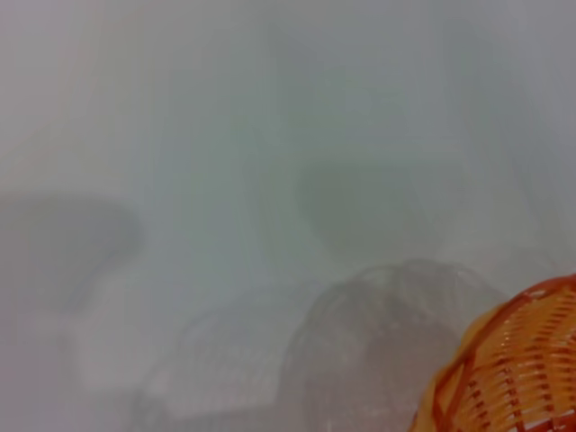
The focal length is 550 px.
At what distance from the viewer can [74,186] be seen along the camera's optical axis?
23.1 cm

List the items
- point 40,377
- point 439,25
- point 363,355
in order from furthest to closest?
point 439,25 > point 363,355 > point 40,377

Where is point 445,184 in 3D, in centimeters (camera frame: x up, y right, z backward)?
(2.1, 9.9, -33.5)

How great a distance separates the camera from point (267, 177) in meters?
0.277

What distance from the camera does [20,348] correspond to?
204 millimetres

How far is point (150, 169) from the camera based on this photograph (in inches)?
9.80

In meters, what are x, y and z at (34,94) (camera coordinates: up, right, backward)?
(0.053, -0.105, -0.234)

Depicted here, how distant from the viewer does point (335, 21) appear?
0.333 metres

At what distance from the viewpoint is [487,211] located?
1.132ft

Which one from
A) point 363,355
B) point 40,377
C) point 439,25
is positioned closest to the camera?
point 40,377

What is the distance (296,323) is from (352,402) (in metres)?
0.046

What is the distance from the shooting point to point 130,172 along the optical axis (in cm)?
24.4

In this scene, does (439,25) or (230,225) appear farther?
(439,25)

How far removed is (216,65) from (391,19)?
0.137 meters

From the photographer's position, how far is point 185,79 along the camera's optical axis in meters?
0.273

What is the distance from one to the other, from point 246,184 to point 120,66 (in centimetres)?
8.0

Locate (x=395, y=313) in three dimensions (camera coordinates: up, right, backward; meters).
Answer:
(-0.050, 0.060, -0.289)

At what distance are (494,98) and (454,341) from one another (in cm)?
17.9

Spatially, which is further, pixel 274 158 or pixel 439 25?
pixel 439 25

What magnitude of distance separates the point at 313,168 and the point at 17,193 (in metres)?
0.143

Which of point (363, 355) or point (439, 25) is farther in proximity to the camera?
point (439, 25)

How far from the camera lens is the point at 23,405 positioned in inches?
7.82

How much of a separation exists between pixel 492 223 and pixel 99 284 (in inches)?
9.41
